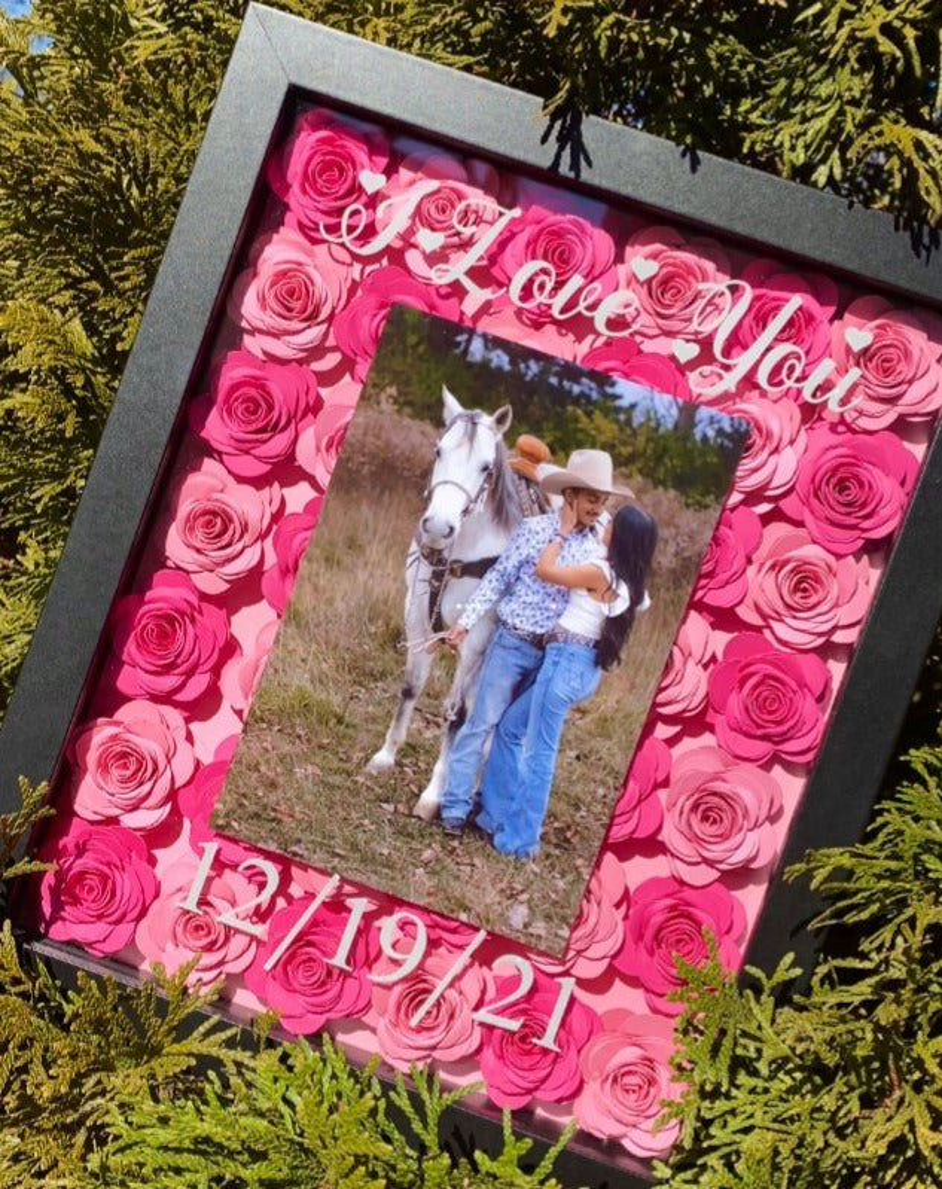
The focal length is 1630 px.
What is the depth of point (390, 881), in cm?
44.6
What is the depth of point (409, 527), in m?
0.443
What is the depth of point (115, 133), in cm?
47.1
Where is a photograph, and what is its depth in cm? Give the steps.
Pixel: (481, 627)
Edge pixels: (387, 890), (575, 363)
Span in pixels = sqrt((575 - 387)**2 + (890 - 363)**2) = 560 px
Actual span ~ 15.2 cm
Depth = focal length * actual span / span in pixels = 1630 * 15.2 / 560 = 44.2 cm
